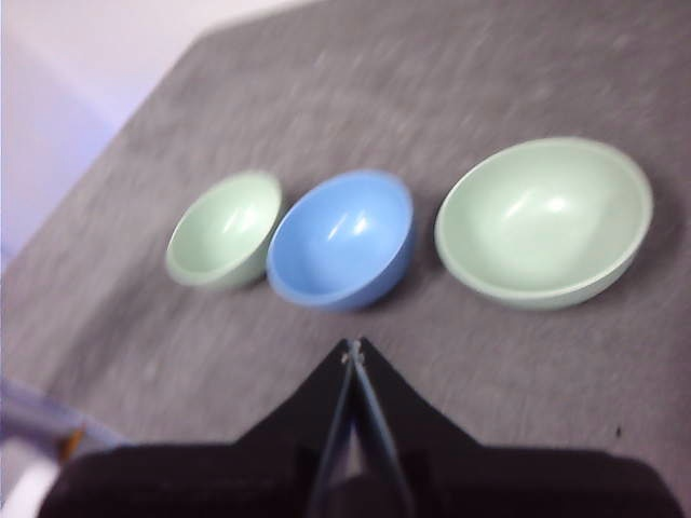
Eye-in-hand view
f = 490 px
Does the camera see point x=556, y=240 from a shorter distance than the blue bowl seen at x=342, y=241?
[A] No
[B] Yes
[B]
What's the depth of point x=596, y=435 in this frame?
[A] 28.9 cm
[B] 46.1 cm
[A]
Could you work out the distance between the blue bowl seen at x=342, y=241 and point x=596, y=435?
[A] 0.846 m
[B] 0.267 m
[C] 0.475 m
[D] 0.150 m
[B]
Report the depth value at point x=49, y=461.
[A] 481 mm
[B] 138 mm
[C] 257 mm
[A]
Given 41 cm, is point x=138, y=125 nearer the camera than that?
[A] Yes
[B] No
[B]
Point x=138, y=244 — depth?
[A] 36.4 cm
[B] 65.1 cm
[B]
